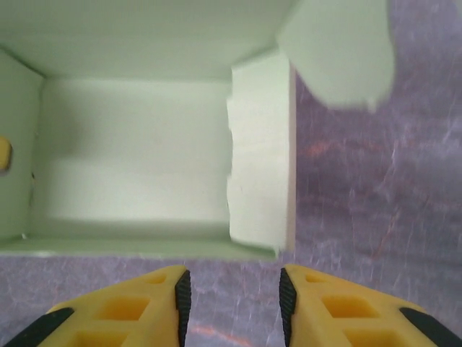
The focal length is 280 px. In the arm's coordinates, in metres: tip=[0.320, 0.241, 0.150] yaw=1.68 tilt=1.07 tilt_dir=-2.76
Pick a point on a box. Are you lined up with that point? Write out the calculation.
Box: pixel (148, 113)
Going straight down, the gripper lands at: (320, 312)
Gap right in the picture ≈ -0.059 m
Gap up in the picture ≈ 0.100 m
Picture right, in the arm's axes = (cos(yaw), sin(yaw)) = (cos(1.68), sin(1.68)) = (-0.109, 0.994)
Picture up, in the arm's axes = (-sin(yaw), cos(yaw)) = (-0.994, -0.109)
Move = gap right × picture right + gap up × picture up = -0.059 × (-0.109, 0.994) + 0.100 × (-0.994, -0.109) = (-0.093, -0.070) m
Goal = tip + move = (0.320, 0.241) + (-0.093, -0.070) = (0.227, 0.171) m
Length of the move = √((-0.093)² + (-0.070)²) = 0.116 m
Lined up (within 0.02 m)? 0.116 ≥ 0.02, so no
